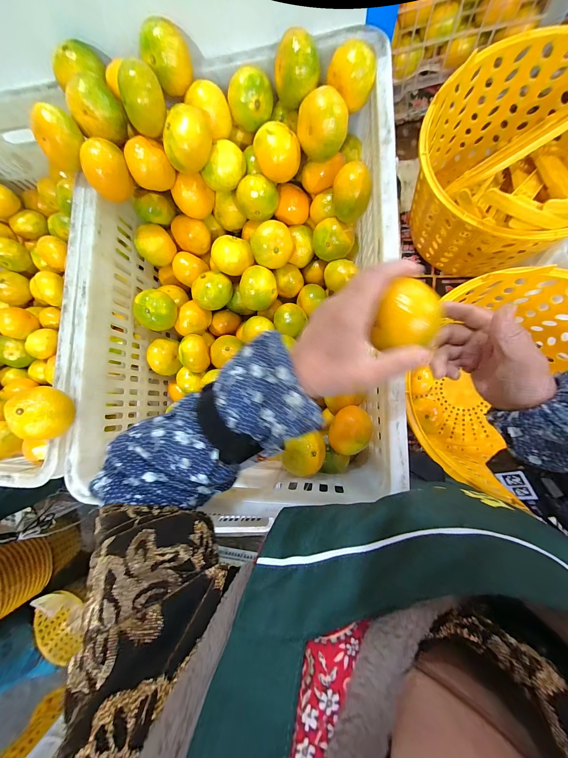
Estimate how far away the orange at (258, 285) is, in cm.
41.8
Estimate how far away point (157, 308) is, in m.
0.41
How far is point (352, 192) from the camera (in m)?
0.34
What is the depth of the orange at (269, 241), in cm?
40.9
